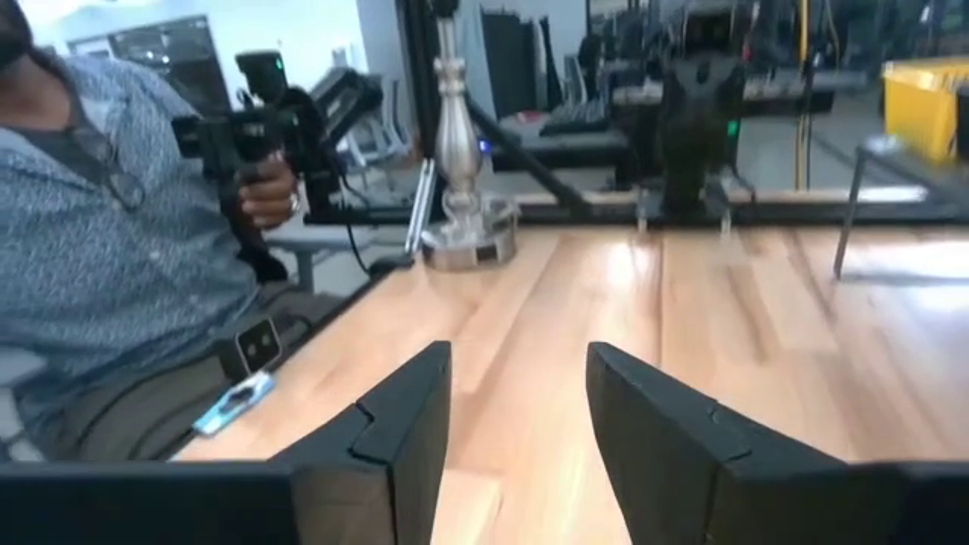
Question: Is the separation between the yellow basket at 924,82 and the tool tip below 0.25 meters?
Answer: No.

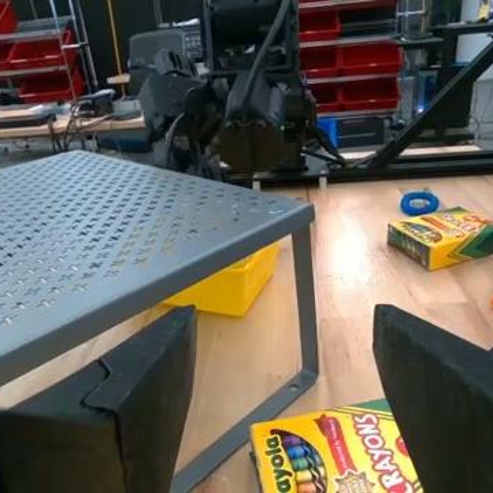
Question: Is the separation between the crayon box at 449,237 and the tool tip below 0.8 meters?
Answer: Yes.

